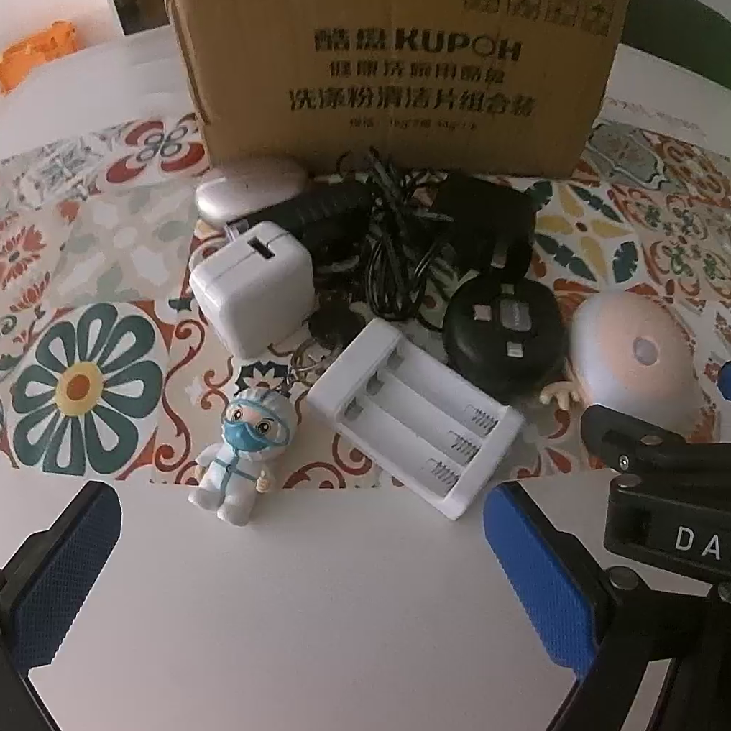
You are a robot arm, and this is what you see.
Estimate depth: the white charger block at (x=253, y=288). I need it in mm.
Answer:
160
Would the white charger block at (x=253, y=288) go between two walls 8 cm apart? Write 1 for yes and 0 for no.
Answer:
1
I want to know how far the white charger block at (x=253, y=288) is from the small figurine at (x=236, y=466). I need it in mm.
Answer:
65
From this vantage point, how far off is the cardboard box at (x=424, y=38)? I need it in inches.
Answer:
6.4
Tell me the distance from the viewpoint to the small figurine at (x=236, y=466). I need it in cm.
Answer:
15.2
